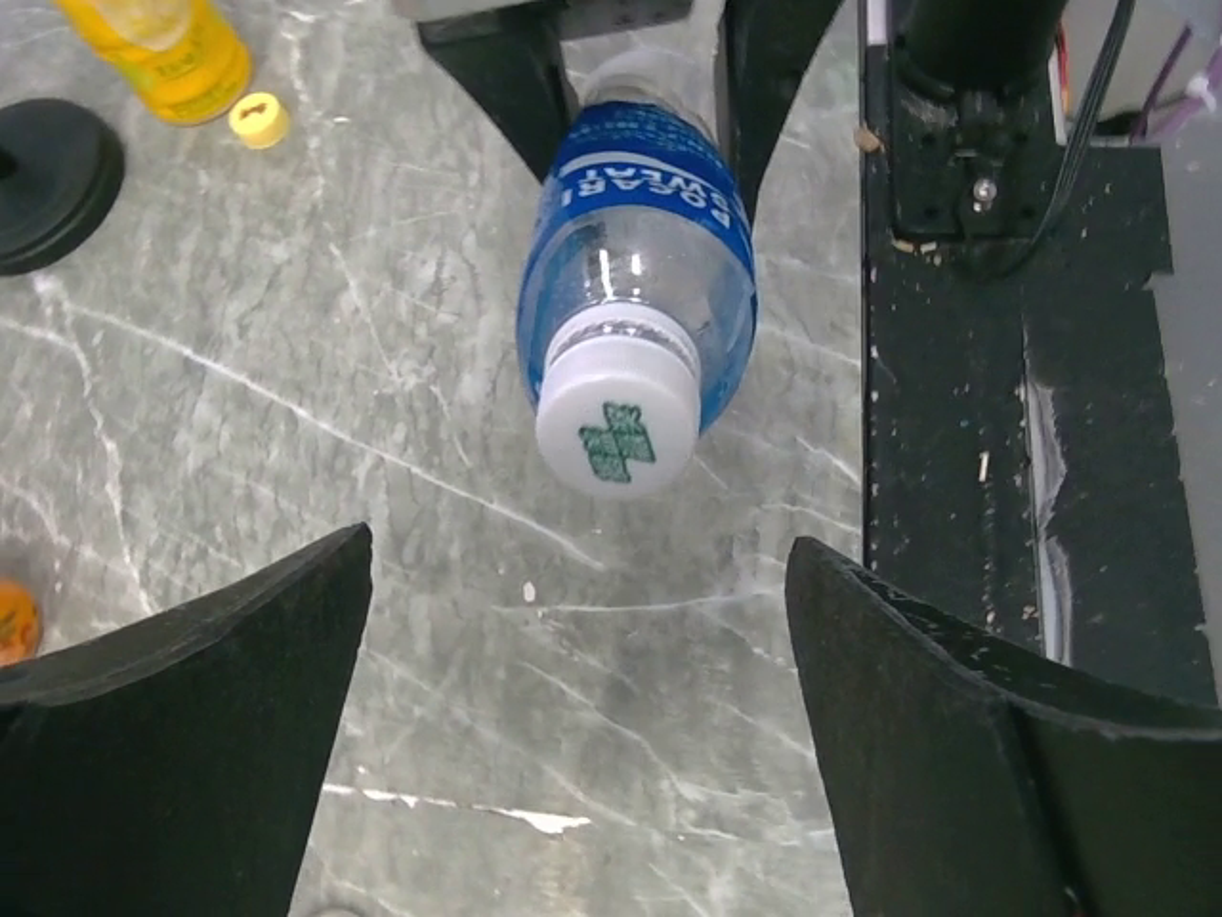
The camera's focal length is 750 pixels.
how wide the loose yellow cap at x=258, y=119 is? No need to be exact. Somewhere near 0.03 m.
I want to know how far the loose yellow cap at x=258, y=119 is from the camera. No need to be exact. I'd estimate 0.41 m.
